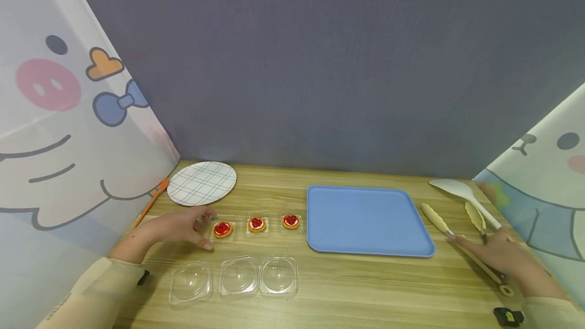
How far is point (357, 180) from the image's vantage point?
0.66m

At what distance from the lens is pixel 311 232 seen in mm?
512

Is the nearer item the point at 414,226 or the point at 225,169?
the point at 414,226

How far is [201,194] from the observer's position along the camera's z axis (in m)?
0.60

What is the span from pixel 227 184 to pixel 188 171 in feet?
0.49

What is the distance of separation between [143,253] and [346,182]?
1.741ft

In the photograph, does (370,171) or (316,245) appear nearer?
(316,245)

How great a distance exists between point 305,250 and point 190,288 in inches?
9.82

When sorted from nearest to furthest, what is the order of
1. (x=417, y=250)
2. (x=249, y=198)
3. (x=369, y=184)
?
(x=417, y=250) → (x=249, y=198) → (x=369, y=184)

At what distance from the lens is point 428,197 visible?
0.63 meters

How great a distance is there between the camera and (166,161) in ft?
2.11

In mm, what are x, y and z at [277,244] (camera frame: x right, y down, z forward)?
(-42, 213, 496)

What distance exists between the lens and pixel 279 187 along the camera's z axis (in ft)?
2.05

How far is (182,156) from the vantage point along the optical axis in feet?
2.33

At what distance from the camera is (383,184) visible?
66.4cm

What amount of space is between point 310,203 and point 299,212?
45 mm

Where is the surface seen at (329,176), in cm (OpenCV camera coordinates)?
(11.2, 4.3, 66.4)

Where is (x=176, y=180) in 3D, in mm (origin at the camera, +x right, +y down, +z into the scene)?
(-363, 55, 636)

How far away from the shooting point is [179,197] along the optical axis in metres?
0.59

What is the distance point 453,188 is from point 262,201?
22.76 inches

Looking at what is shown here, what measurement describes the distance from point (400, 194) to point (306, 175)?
285 mm

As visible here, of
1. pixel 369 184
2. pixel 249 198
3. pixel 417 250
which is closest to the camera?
pixel 417 250

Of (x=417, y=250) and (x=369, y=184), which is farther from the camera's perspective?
(x=369, y=184)
